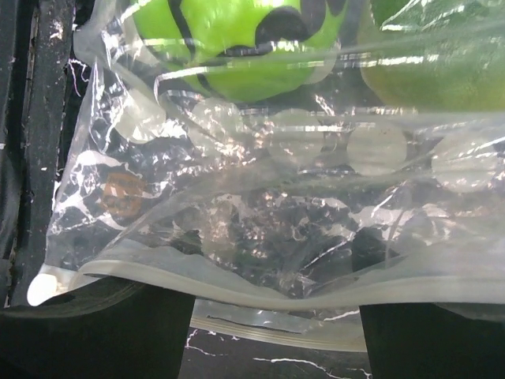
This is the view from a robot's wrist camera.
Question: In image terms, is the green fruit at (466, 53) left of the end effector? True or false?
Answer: false

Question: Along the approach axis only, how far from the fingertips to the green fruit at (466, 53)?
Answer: ~6.3 centimetres

